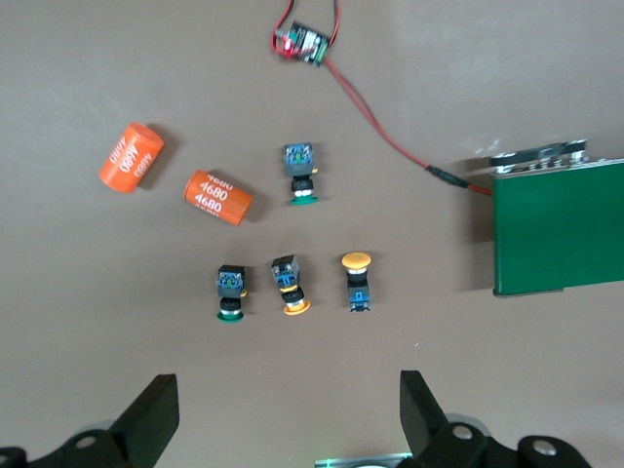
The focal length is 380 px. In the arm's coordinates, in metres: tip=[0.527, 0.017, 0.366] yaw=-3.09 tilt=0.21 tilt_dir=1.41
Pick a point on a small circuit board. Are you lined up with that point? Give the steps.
Small circuit board: pixel (301, 45)
Spot straight below the gripper: (319, 204)
Offset right in the picture ~ -0.018 m
Offset up in the picture ~ 0.198 m
Picture right, in the arm's axes = (cos(yaw), sin(yaw)) = (cos(-3.09), sin(-3.09)) = (-0.999, -0.052)
Picture up, in the arm's axes = (-sin(yaw), cos(yaw)) = (0.052, -0.999)
Move = offset right * picture right + offset up * picture up = -0.018 * (-0.999, -0.052) + 0.198 * (0.052, -0.999) = (0.028, -0.197) m
Goal = tip + move = (0.527, 0.017) + (0.028, -0.197) = (0.555, -0.180) m
Length of the move = sqrt(0.028**2 + (-0.197)**2) = 0.199 m
Lined up (within 0.02 m)? 0.199 >= 0.02, so no
